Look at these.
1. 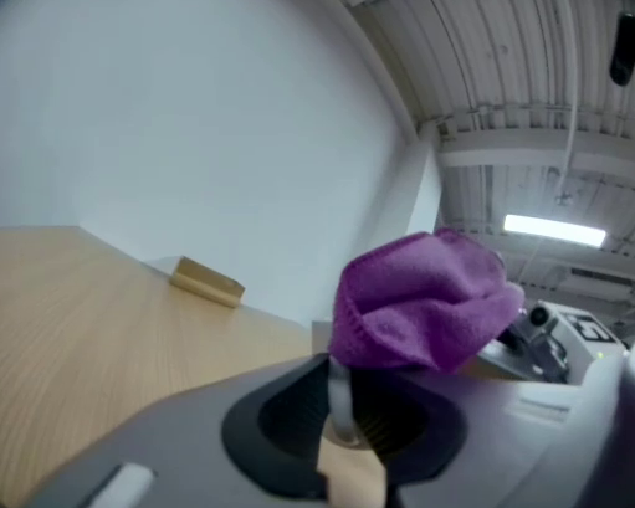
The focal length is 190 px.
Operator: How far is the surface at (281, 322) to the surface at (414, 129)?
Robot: around 180.3 cm
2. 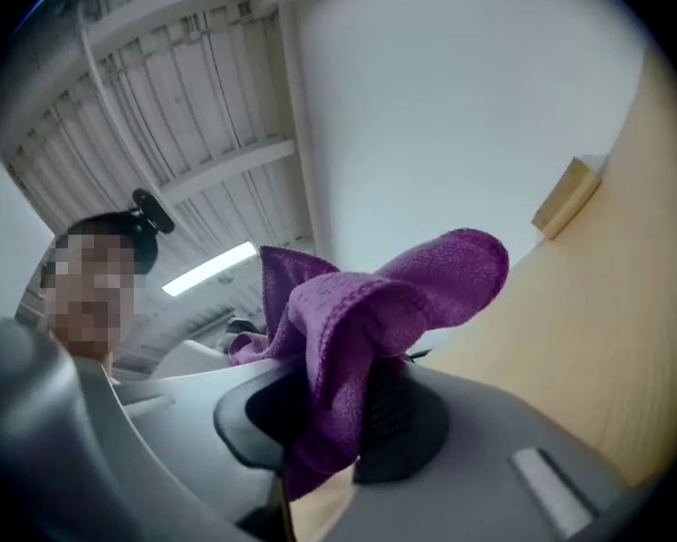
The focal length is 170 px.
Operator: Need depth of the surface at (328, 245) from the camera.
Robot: around 248.2 cm
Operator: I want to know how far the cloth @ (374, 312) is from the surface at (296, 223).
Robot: around 268.6 cm
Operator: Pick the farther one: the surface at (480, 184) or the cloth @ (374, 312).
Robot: the surface at (480, 184)
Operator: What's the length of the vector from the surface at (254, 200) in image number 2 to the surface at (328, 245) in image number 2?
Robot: around 116.5 cm
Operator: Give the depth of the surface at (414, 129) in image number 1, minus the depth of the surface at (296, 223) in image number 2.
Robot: -121.6 cm
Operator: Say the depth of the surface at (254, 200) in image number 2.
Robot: around 189.1 cm
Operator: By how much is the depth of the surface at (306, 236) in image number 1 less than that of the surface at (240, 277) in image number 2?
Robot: 154.4 cm
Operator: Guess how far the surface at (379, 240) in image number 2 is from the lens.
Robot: around 138.9 cm
